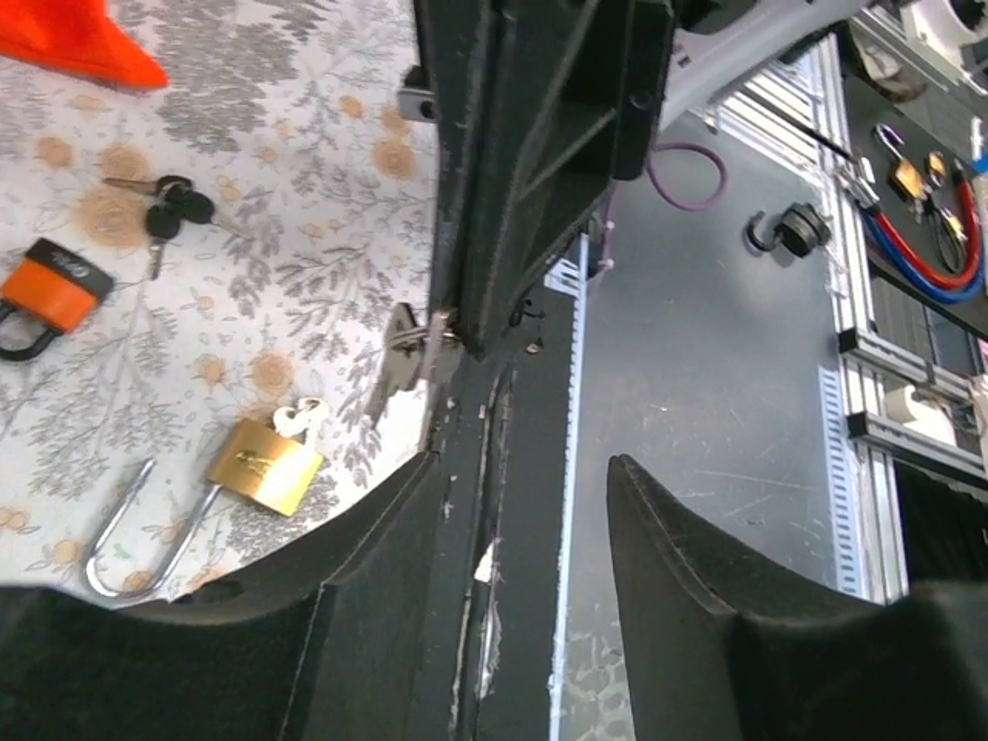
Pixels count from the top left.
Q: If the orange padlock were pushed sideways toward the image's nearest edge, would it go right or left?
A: left
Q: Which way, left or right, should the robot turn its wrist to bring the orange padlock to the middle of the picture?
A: left
